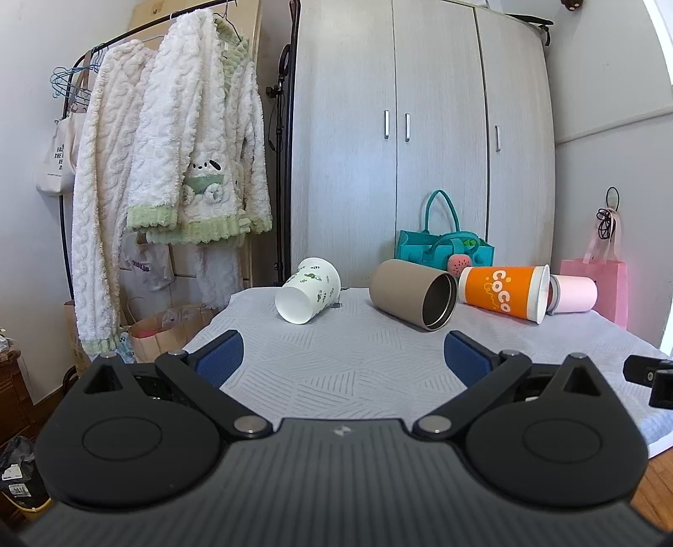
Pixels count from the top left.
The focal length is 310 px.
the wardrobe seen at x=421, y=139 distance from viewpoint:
99.4 cm
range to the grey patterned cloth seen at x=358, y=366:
28.5 cm
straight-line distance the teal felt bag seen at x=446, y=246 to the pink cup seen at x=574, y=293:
47.4 cm
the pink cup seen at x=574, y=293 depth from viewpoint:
40.0 cm
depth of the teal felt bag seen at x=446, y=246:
85.8 cm
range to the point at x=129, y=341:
82.7 cm
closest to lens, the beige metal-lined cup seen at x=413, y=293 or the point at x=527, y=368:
the point at x=527, y=368
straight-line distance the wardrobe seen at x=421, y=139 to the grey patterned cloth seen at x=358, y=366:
91.5 cm
